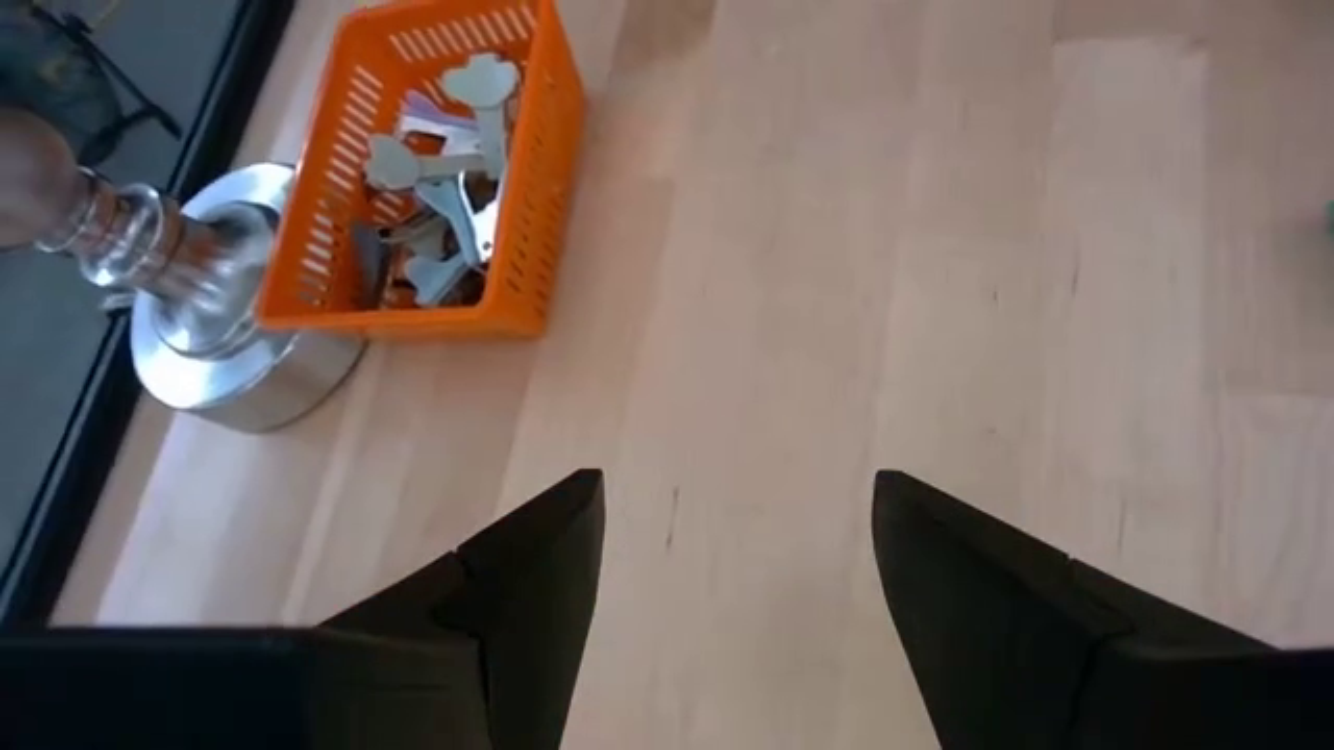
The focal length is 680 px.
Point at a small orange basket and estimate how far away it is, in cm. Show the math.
Location: (405, 40)
Endpoints: (306, 145), (569, 191)
Span in pixels = √((569 − 306)² + (191 − 145)²) = 267 px
Physical span ≈ 11.8 cm
Distance from the camera = focal length × physical span / span in pixels = 680 × 11.8 / 267 = 30.1 cm
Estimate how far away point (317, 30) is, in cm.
41.4
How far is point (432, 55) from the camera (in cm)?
31.5
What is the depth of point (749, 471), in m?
0.245
